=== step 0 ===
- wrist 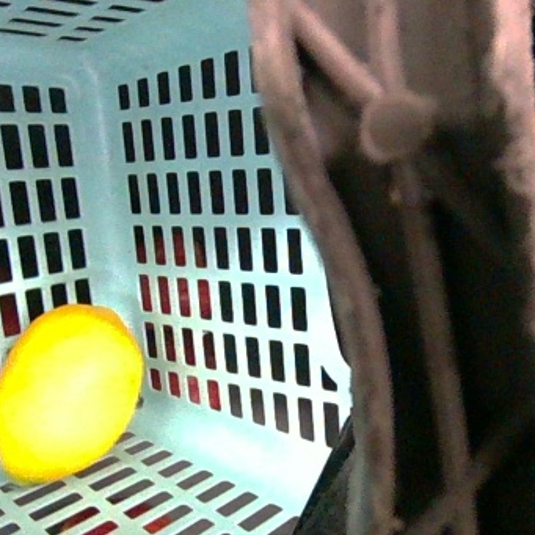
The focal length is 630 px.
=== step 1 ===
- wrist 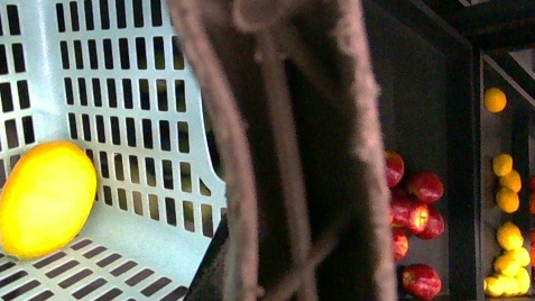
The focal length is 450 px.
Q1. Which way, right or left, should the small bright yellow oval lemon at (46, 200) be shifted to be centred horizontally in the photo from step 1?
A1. Right

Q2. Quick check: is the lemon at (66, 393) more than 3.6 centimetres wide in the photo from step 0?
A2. Yes

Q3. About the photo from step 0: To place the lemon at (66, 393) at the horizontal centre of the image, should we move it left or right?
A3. Right

